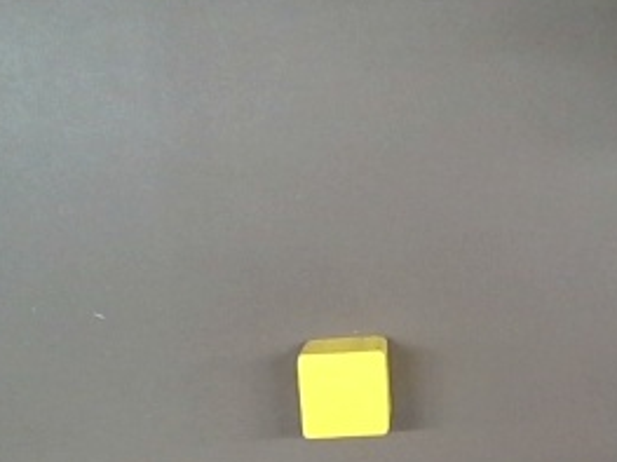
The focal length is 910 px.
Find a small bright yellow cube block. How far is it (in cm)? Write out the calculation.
Location: (341, 369)
Edge pixels: (299, 390), (388, 385)
Apparent size = sqrt((388 - 299)**2 + (390 - 385)**2) = 89 px
Real size ~ 5.0 cm
Depth = focal length * real size / apparent size = 910 * 5.0 / 89 = 51.1 cm
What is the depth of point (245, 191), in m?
0.542
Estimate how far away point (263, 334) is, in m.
0.559
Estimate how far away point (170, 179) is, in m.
0.541
